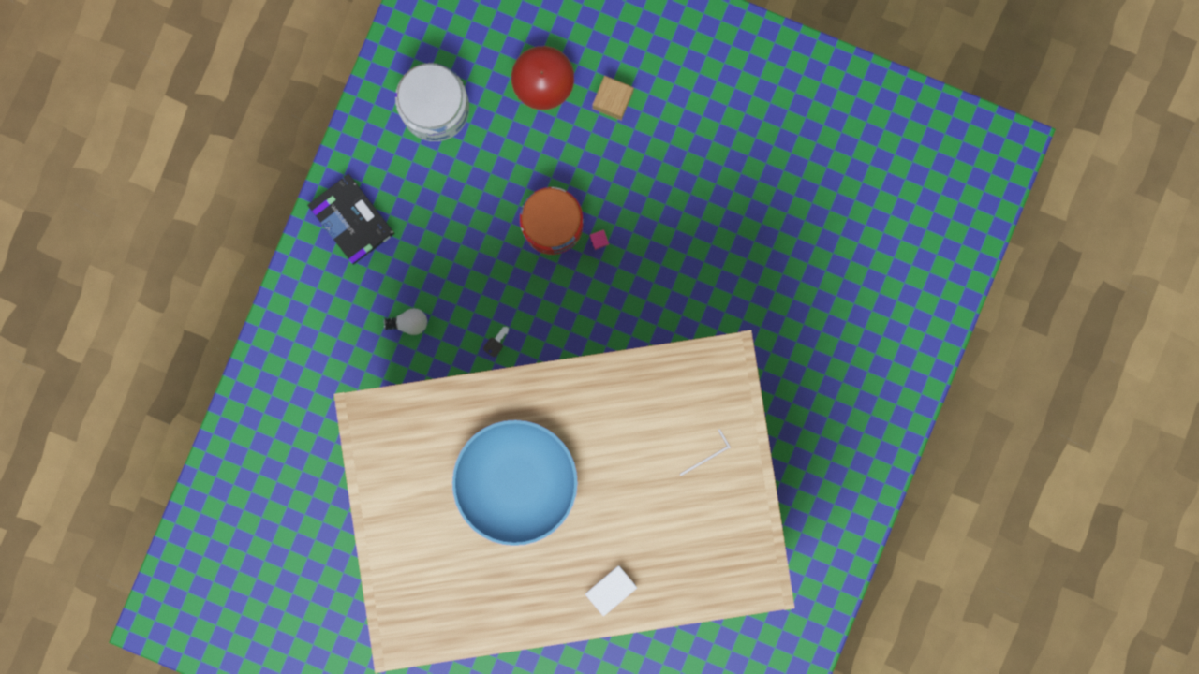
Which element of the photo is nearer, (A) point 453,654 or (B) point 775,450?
(A) point 453,654

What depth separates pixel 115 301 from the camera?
391.6 centimetres

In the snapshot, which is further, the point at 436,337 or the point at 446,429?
the point at 436,337

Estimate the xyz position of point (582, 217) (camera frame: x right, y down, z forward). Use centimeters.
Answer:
(-2.1, -14.7, 303.2)

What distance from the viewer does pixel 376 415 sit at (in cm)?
252.9

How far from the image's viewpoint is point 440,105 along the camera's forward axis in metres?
3.01

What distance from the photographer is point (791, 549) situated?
308.7 cm

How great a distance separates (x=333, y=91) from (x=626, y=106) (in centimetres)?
97.7

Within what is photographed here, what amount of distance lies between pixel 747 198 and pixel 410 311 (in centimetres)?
44.9

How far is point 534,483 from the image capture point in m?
2.52

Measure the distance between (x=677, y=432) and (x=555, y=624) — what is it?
0.23m

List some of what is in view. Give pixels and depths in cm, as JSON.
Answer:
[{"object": "bowl", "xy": [514, 483], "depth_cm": 252.2}, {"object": "jar", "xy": [432, 102], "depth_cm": 300.8}]

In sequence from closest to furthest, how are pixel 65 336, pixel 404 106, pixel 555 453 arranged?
pixel 555 453, pixel 404 106, pixel 65 336

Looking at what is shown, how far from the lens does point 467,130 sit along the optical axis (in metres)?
3.11

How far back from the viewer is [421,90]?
9.872 feet

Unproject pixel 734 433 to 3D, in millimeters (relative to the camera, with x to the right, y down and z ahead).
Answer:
(139, 100, 2528)

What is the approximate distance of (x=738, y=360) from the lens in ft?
8.31

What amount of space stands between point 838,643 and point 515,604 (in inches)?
27.17
